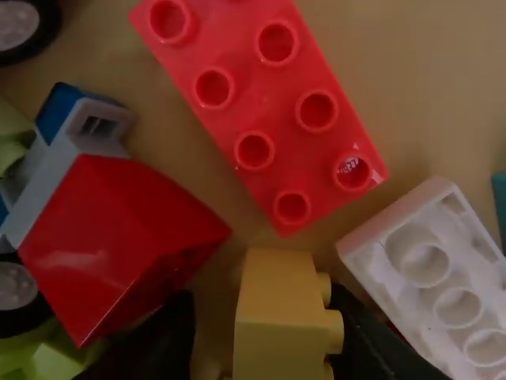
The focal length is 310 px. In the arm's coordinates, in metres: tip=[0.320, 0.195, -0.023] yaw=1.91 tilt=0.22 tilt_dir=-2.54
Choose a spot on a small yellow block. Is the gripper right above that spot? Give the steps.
Small yellow block: at (281, 317)
Going straight down, the gripper lands at: (261, 305)
Gap right in the picture: about 0.005 m
Gap up in the picture: about 0.015 m, ignoring height (the point only appears below the landing spot because of the viewpoint)
Picture right, in the arm's axes = (cos(yaw), sin(yaw)) = (cos(1.91), sin(1.91)) = (-0.333, 0.943)
Picture up, in the arm's axes = (-sin(yaw), cos(yaw)) = (-0.943, -0.333)
Move = gap right * picture right + gap up * picture up = 0.005 * (-0.333, 0.943) + 0.015 * (-0.943, -0.333) = (-0.016, 0.000) m
New position = tip + move = (0.320, 0.195) + (-0.016, 0.000) = (0.304, 0.195) m
Length of the move = sqrt((-0.016)^2 + 0.000^2) = 0.016 m
Lined up (within 0.02 m)? 0.016 < 0.02, so yes
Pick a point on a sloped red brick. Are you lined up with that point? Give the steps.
Sloped red brick: at (119, 238)
Going straight down, the gripper lands at: (261, 305)
Gap right in the picture: about -0.026 m
Gap up in the picture: about 0.032 m
Picture right, in the arm's axes = (cos(yaw), sin(yaw)) = (cos(1.91), sin(1.91)) = (-0.333, 0.943)
Picture up, in the arm's axes = (-sin(yaw), cos(yaw)) = (-0.943, -0.333)
Move = gap right * picture right + gap up * picture up = -0.026 * (-0.333, 0.943) + 0.032 * (-0.943, -0.333) = (-0.022, -0.035) m
New position = tip + move = (0.320, 0.195) + (-0.022, -0.035) = (0.298, 0.160) m
Length of the move = sqrt((-0.022)^2 + (-0.035)^2) = 0.041 m
Lined up (within 0.02 m)? 0.041 >= 0.02, so no
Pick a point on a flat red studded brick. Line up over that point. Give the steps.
Flat red studded brick: at (261, 111)
Going straight down, the gripper lands at: (261, 305)
Gap right in the picture: about 0.001 m
Gap up in the picture: about 0.057 m
Picture right, in the arm's axes = (cos(yaw), sin(yaw)) = (cos(1.91), sin(1.91)) = (-0.333, 0.943)
Picture up, in the arm's axes = (-sin(yaw), cos(yaw)) = (-0.943, -0.333)
Move = gap right * picture right + gap up * picture up = 0.001 * (-0.333, 0.943) + 0.057 * (-0.943, -0.333) = (-0.054, -0.018) m
New position = tip + move = (0.320, 0.195) + (-0.054, -0.018) = (0.266, 0.177) m
Length of the move = sqrt((-0.054)^2 + (-0.018)^2) = 0.057 m
Lined up already (within 0.02 m)? 0.057 >= 0.02, so no
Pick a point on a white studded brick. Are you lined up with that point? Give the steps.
White studded brick: at (447, 286)
Going straight down, the gripper lands at: (261, 305)
Gap right in the picture: about 0.049 m
Gap up in the picture: about 0.012 m
Picture right, in the arm's axes = (cos(yaw), sin(yaw)) = (cos(1.91), sin(1.91)) = (-0.333, 0.943)
Picture up, in the arm's axes = (-sin(yaw), cos(yaw)) = (-0.943, -0.333)
Move = gap right * picture right + gap up * picture up = 0.049 * (-0.333, 0.943) + 0.012 * (-0.943, -0.333) = (-0.028, 0.042) m
New position = tip + move = (0.320, 0.195) + (-0.028, 0.042) = (0.292, 0.237) m
Length of the move = sqrt((-0.028)^2 + 0.042^2) = 0.050 m
Lined up (within 0.02 m)? 0.050 >= 0.02, so no
